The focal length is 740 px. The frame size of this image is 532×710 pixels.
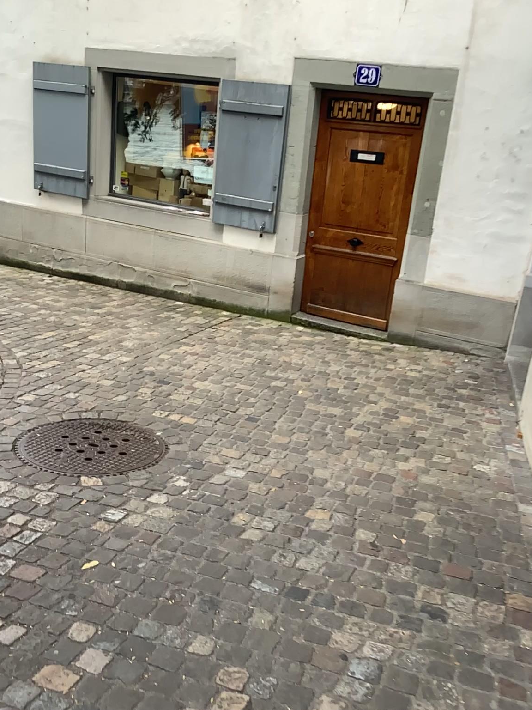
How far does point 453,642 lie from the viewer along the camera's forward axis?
2321 mm

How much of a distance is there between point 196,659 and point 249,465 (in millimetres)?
1485

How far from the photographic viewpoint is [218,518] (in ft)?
9.90

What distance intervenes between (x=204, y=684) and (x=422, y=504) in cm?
157

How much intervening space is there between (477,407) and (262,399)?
1.43 metres

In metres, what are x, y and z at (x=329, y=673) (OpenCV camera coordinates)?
(0.18, 0.92, 2.12)

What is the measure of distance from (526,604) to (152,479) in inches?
64.1

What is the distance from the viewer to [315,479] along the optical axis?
3469 mm

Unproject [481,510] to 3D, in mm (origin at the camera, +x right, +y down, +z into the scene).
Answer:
(957, 694, 3292)

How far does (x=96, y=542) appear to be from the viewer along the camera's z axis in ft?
8.94

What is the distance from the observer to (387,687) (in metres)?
2.09

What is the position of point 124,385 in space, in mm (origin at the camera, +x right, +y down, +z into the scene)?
(-870, 193, 4519)

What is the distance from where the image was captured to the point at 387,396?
480 centimetres

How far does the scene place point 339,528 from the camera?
9.89ft

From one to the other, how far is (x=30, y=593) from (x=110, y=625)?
31 centimetres

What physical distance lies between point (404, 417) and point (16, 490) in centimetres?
234

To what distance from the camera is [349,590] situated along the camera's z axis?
256 cm

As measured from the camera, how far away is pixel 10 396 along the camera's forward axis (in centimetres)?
414
